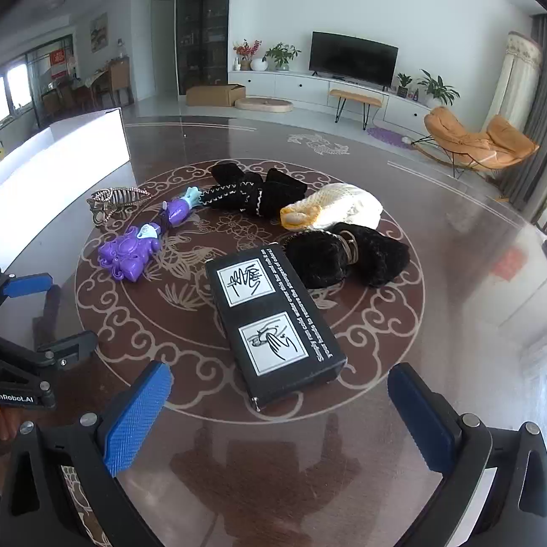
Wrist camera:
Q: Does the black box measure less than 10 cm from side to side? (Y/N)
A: Y
